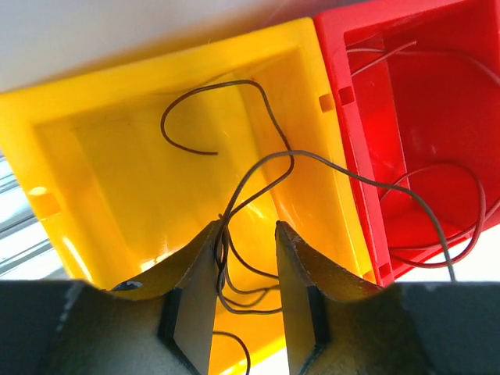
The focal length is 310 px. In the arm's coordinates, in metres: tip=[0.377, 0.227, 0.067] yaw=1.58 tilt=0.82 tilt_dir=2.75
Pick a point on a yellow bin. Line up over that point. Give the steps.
Yellow bin: at (120, 198)
Where the gripper would land: (215, 206)
Gap right in the picture ≈ -0.057 m
Gap up in the picture ≈ 0.009 m
Picture right, in the arm's axes = (cos(yaw), sin(yaw)) = (cos(1.58), sin(1.58)) = (-0.009, 1.000)
Picture up, in the arm's axes = (-sin(yaw), cos(yaw)) = (-1.000, -0.009)
Move = gap right * picture right + gap up * picture up = -0.057 * (-0.009, 1.000) + 0.009 * (-1.000, -0.009) = (-0.008, -0.057) m
New position = tip + move = (0.377, 0.227) + (-0.008, -0.057) = (0.369, 0.170) m
Length of the move = sqrt((-0.008)^2 + (-0.057)^2) = 0.058 m
Lined up before moving (within 0.02 m)? 0.058 >= 0.02, so no
